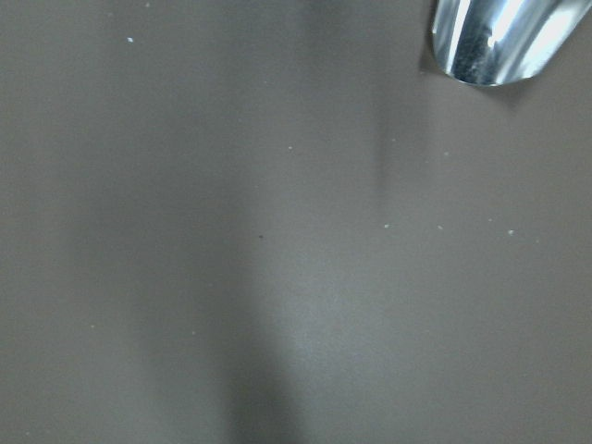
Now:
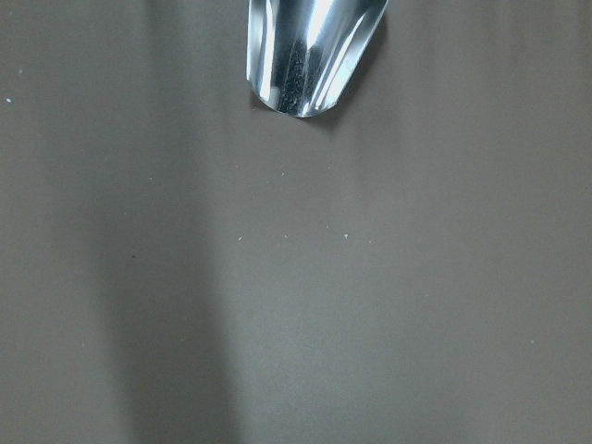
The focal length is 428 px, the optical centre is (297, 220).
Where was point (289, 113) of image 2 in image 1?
[465, 80]
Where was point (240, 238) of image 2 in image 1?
[386, 225]
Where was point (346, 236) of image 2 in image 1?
[511, 233]
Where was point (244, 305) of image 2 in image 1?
[382, 303]
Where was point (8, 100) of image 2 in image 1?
[130, 39]
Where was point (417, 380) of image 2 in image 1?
[568, 403]
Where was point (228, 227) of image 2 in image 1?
[374, 211]
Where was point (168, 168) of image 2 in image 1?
[312, 136]
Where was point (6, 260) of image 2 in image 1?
[113, 229]
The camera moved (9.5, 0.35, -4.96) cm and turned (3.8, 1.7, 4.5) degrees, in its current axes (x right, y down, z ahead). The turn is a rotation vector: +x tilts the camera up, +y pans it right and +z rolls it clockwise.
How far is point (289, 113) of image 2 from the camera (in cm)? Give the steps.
In image 1: (465, 80)
Lens distortion: small
With the camera's turn undone = (465, 80) rotated by (-3.8, -1.7, -4.5) degrees = (437, 100)
Disparity in x = 437 - 289 = 148 px
Pixels from centre = 437 - 297 = 140 px
Depth = (focal length * move right - pixels from centre * move ahead) / disparity = (428 * 9.5 - 140 * (-4.96)) / 148 = (4066 - (-694.4)) / 148 = 4760.4 / 148 = 32.2 cm
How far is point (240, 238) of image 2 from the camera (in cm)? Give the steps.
In image 1: (386, 225)
Lens distortion: small
With the camera's turn undone = (386, 225) rotated by (-3.8, -1.7, -4.5) degrees = (374, 247)
Disparity in x = 374 - 240 = 134 px
Pixels from centre = 374 - 297 = 77 px
Depth = (focal length * move right - pixels from centre * move ahead) / disparity = (428 * 9.5 - 77 * (-4.96)) / 134 = (4066 - (-381.92)) / 134 = 4447.92 / 134 = 33.2 cm
